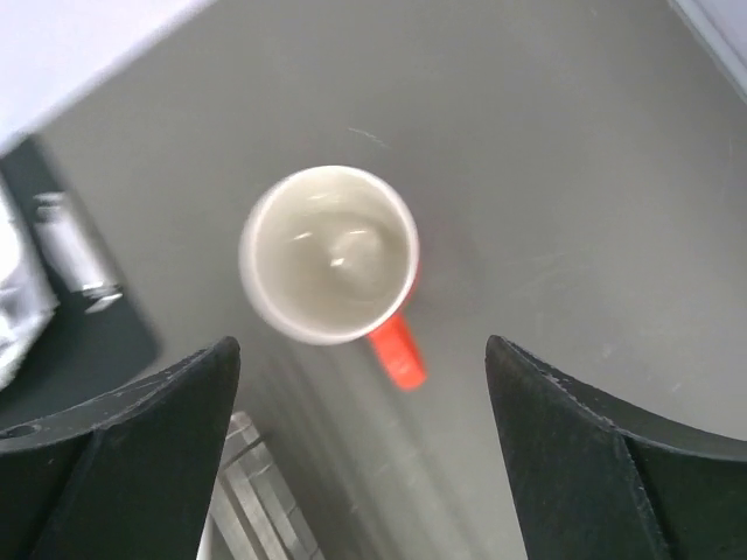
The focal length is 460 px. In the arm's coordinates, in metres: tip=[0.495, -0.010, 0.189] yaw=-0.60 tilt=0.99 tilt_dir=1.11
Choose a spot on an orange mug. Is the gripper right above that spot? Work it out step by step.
Orange mug: at (329, 254)
Where the gripper would land: (394, 342)
Offset right in the picture ≈ -0.058 m
Offset up in the picture ≈ 0.058 m
Picture right, in the arm's axes = (cos(yaw), sin(yaw)) = (cos(-0.60), sin(-0.60)) = (0.825, -0.565)
Picture up, in the arm's axes = (-sin(yaw), cos(yaw)) = (0.565, 0.825)
Move = offset right × picture right + offset up × picture up = -0.058 × (0.825, -0.565) + 0.058 × (0.565, 0.825) = (-0.015, 0.081) m
New position = tip + move = (0.495, -0.010) + (-0.015, 0.081) = (0.480, 0.071) m
Length of the move = √((-0.015)² + 0.081²) = 0.082 m
Lined up (within 0.02 m)? 0.082 ≥ 0.02, so no
